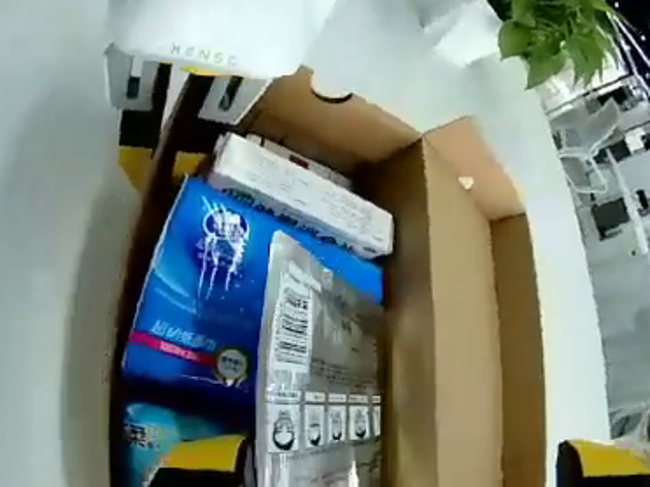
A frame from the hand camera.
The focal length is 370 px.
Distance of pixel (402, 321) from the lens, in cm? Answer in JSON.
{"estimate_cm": 20.8}
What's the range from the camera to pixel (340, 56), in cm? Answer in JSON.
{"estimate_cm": 39.6}
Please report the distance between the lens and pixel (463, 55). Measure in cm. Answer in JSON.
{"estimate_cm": 58.0}
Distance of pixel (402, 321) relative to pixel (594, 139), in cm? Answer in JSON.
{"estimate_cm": 235.3}
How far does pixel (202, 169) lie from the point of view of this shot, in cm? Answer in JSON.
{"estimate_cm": 19.2}
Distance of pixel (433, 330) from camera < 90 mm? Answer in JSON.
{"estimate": false}
